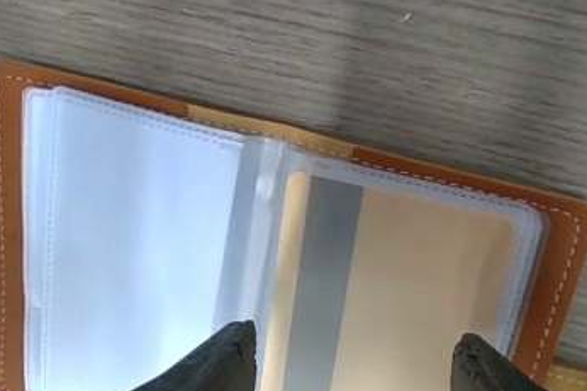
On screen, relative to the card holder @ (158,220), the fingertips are lower.
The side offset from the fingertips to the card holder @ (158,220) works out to 4.9 cm to the left.
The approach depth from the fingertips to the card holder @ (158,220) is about 3.5 cm.
